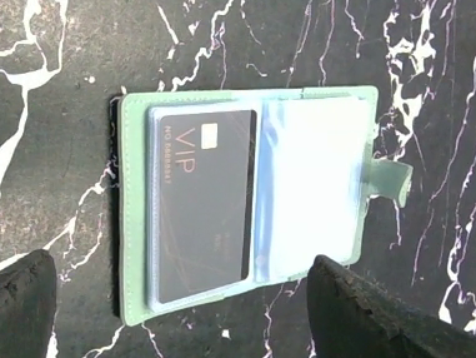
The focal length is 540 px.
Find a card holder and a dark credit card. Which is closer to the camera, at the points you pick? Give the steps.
Card holder: pixel (272, 205), depth ≈ 27.3 cm
Dark credit card: pixel (203, 187), depth ≈ 24.5 cm
Compare the depths: 24.5 < 27.3
Closer: dark credit card
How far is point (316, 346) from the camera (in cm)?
13.4
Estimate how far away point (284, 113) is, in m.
0.261
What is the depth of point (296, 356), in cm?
32.3
